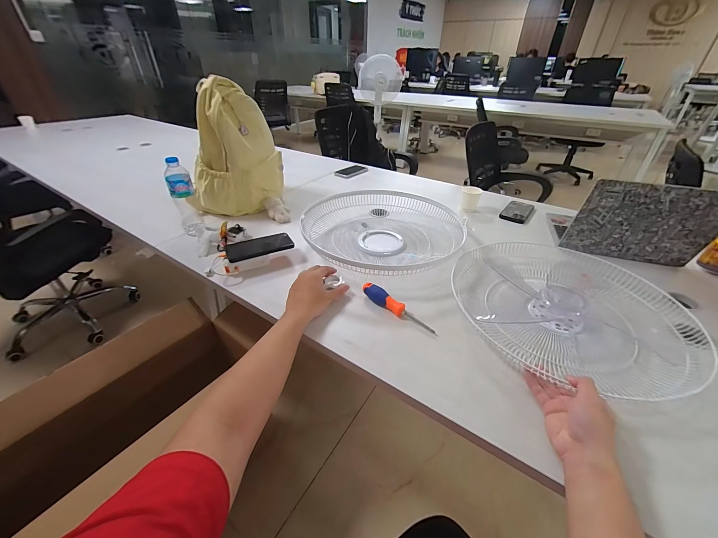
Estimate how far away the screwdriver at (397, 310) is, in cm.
62.9
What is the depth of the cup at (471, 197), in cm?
107.0
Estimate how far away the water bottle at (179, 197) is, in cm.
86.5
